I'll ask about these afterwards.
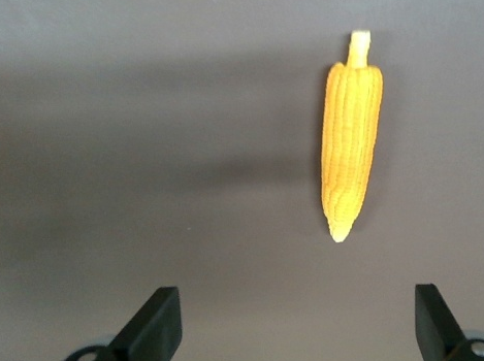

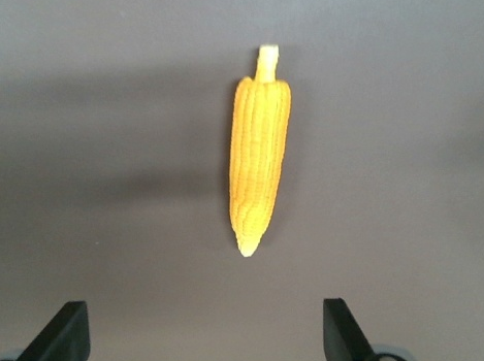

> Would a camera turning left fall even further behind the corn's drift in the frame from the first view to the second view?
No
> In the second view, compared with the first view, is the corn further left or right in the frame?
Left
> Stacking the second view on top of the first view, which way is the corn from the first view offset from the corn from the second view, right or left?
Right
